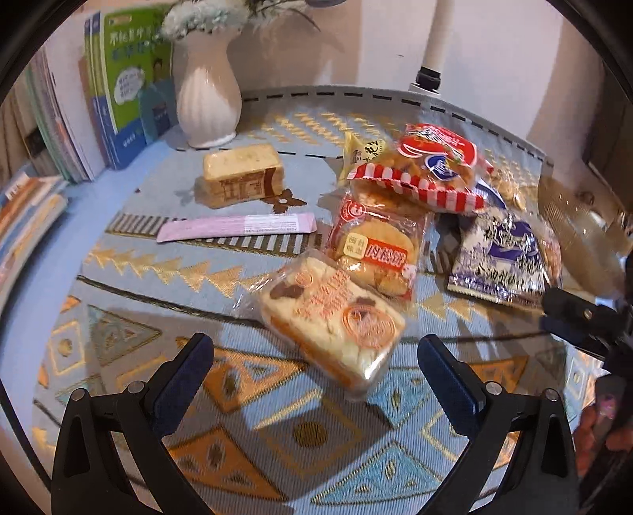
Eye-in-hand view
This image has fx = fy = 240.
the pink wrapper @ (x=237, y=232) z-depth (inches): 7.5
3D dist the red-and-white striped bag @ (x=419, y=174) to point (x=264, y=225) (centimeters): 13.1
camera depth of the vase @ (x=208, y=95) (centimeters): 22.6
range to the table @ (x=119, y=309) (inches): 5.5
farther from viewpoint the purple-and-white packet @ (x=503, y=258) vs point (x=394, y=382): purple-and-white packet @ (x=503, y=258)
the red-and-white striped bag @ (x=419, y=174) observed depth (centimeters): 16.4
